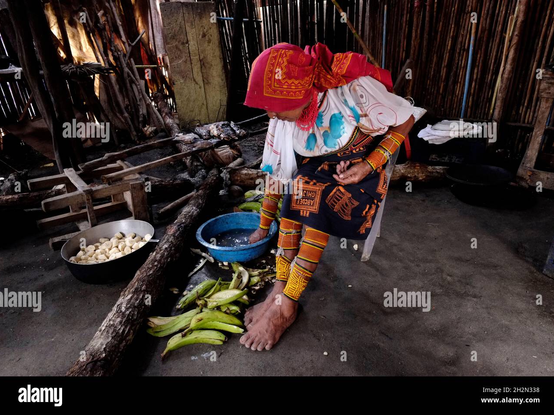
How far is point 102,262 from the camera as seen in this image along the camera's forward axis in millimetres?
2505

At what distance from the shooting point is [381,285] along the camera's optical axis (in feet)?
8.47

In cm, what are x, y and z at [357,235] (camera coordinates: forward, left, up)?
(206, -51, -18)

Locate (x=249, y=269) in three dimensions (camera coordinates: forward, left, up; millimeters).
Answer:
(2773, 233, -533)

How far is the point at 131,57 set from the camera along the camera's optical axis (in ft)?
24.6

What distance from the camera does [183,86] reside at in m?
6.82

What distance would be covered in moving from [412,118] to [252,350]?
1.79m

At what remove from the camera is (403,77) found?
463 centimetres

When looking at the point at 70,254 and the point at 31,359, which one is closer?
the point at 31,359

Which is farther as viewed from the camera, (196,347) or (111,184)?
(111,184)

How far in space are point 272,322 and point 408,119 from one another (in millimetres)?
1554

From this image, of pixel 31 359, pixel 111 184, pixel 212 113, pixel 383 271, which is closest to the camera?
pixel 31 359

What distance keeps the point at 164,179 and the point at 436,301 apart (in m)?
3.42

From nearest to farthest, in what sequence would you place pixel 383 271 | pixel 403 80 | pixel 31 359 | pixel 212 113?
1. pixel 31 359
2. pixel 383 271
3. pixel 403 80
4. pixel 212 113

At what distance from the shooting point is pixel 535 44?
393cm

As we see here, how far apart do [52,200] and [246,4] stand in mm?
6305

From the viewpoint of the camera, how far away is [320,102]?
1923 mm

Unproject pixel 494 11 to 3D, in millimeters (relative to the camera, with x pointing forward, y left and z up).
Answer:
(4096, -2763, 2483)

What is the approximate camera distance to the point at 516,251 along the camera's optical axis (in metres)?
2.86

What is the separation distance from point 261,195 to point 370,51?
334cm

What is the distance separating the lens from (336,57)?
1.90 m

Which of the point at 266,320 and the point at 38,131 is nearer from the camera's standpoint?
the point at 266,320

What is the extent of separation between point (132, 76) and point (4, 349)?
6.19 m
